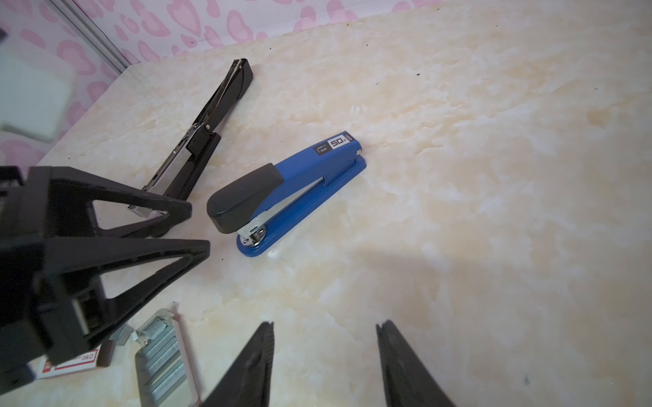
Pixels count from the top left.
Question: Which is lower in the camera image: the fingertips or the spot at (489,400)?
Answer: the spot at (489,400)

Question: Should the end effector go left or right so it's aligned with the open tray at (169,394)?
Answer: left

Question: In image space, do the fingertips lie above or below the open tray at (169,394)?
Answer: above

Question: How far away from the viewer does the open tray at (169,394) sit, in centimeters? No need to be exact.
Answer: 18

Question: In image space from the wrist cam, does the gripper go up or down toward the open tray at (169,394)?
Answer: down

